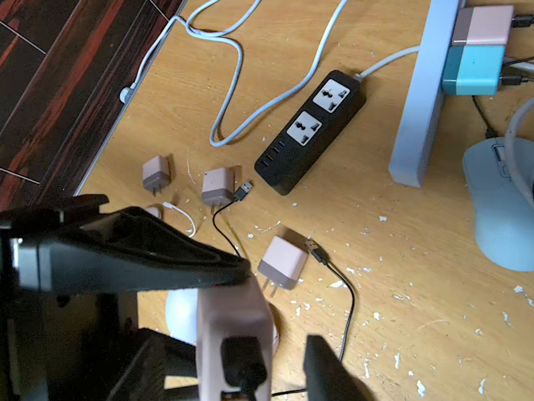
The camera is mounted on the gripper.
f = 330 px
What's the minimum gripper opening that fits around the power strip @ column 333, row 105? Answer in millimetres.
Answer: About 55 millimetres
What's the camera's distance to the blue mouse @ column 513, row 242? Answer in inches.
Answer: About 10.6 inches
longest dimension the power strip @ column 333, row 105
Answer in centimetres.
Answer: About 15.6 centimetres
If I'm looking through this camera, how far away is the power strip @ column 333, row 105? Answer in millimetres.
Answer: About 402 millimetres
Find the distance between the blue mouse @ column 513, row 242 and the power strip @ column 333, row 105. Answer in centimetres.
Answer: About 21.1 centimetres
